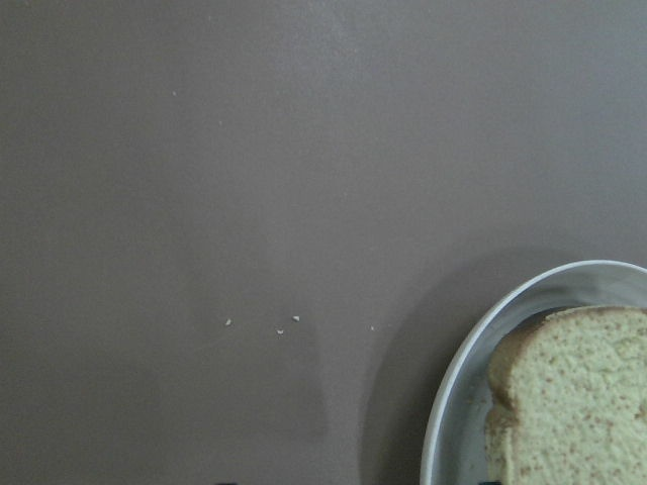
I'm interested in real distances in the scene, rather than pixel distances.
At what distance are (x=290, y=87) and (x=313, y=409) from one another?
143 mm

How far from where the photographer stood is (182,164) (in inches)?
7.64

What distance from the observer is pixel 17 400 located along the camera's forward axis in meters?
0.164

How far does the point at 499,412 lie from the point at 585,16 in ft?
0.803

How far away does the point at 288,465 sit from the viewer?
0.624 ft

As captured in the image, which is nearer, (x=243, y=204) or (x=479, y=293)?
(x=243, y=204)

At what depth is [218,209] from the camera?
0.196 m

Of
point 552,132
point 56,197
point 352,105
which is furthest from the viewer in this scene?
point 552,132

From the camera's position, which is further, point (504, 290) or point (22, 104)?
point (504, 290)

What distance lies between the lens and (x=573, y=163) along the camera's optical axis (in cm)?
26.4

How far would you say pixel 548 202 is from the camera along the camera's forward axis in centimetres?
25.4

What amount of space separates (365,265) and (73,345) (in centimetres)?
12.1

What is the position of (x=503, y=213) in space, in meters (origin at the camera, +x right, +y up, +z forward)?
(0.093, 0.016, 0.243)

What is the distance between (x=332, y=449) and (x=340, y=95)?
0.158 m

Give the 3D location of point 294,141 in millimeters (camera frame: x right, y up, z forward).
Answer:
(-13, 47, 212)

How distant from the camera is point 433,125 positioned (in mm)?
237

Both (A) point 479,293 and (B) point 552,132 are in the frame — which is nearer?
(A) point 479,293

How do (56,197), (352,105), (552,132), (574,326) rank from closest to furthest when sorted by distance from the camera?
1. (56,197)
2. (574,326)
3. (352,105)
4. (552,132)

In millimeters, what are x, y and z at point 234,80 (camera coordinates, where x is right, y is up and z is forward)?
(-40, 73, 207)

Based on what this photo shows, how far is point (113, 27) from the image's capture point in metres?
0.193

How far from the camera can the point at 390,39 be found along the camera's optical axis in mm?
236

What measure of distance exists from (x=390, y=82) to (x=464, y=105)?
0.043 metres

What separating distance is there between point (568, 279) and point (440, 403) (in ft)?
0.307
